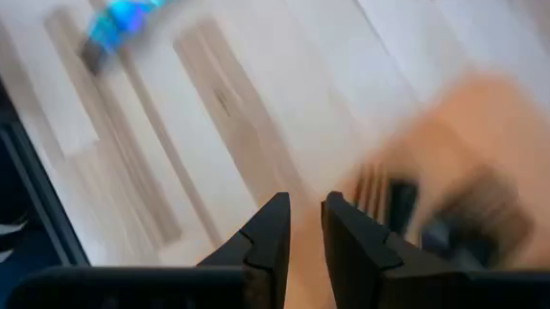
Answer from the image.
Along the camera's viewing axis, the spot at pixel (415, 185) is 8.6 inches out.
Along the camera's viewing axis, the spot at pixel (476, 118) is 8.6 inches out.
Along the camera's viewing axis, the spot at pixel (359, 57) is 8.9 inches out.
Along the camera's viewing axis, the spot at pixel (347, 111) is 8.9 inches out.
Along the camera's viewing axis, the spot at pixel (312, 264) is 8.9 inches out.
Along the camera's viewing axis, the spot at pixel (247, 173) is 9.2 inches out.
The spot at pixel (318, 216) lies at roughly 8.9 inches from the camera.
